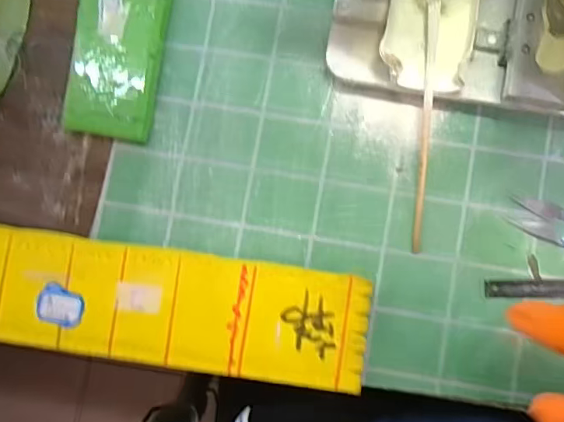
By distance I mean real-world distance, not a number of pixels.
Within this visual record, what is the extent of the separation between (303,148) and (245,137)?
0.040 meters

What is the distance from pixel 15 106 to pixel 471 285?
33.1cm

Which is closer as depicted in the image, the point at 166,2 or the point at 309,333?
the point at 309,333

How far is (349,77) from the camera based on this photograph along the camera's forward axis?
0.295 metres

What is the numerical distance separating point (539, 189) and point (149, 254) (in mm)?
255

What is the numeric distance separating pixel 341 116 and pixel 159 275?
0.155 m

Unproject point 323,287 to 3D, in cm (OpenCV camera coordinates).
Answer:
(2.6, 4.6, 28.8)

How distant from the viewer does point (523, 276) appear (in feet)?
0.981

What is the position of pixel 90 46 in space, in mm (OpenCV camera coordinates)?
(-126, -110, 322)

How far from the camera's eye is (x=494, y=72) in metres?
0.284

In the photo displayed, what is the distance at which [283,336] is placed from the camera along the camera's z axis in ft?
0.946

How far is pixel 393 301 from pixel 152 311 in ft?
0.498

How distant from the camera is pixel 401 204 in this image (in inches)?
12.20

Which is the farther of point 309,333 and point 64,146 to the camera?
point 64,146

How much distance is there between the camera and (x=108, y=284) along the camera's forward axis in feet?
0.982

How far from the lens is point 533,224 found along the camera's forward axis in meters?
0.300

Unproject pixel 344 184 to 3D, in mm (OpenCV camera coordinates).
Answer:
(42, -18, 314)

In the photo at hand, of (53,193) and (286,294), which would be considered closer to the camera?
(286,294)

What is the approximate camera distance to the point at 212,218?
1.050 ft

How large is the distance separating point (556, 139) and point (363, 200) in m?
0.135

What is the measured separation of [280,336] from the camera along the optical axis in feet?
0.948
